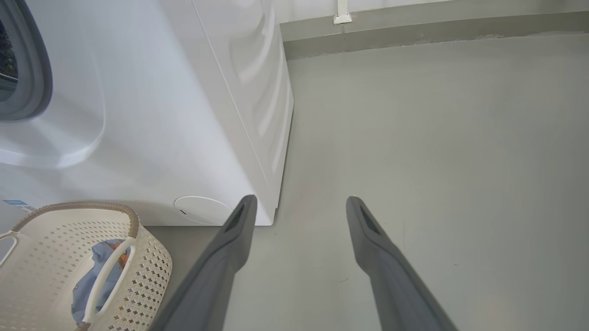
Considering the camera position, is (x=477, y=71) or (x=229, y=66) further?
(x=477, y=71)

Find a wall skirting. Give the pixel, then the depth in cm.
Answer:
[413, 27], 77.4 cm

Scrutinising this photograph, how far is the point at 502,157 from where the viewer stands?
17.47 inches

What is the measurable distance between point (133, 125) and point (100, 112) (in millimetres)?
44

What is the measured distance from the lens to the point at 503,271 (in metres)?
0.315

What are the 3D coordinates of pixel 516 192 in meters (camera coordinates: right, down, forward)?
(0.401, 0.049, 0.390)

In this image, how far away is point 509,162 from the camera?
432mm

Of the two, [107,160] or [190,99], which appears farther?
[107,160]

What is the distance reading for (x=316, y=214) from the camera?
0.438 meters

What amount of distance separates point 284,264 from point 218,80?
0.307 meters

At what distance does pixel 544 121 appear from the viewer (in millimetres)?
483

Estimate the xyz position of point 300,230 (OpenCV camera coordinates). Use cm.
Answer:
(1.3, 12.2, 42.3)

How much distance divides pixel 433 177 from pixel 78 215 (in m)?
0.683

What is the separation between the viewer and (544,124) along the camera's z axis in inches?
18.76

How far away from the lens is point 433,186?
43.1 cm

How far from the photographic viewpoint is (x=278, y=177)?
46.6 centimetres

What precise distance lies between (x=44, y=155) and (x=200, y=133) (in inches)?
11.80

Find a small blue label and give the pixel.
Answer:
(14, 202)

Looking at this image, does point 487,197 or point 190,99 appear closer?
point 190,99
